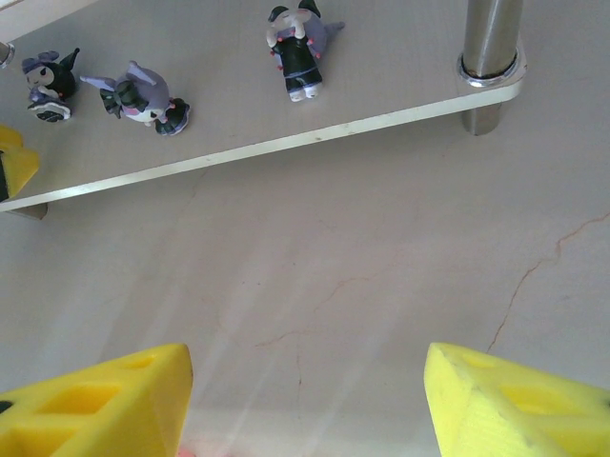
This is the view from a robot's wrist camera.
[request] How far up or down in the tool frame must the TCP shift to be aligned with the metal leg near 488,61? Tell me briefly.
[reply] Shift 0.063 m up.
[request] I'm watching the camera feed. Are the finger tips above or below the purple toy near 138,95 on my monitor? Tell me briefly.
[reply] In the picture, the finger tips are below the purple toy near 138,95.
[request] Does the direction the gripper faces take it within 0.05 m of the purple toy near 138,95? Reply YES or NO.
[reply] NO
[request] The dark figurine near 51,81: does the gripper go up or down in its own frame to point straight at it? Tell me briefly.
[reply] Go up.
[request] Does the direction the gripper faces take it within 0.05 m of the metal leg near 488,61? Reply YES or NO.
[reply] NO
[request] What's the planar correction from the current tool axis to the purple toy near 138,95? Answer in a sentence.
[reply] It's 0.108 m to the left and 0.042 m up in the gripper's frame.
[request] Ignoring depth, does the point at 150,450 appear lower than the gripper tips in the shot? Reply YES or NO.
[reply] YES.
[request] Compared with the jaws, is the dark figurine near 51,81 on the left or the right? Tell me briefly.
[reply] From what I can see, left.
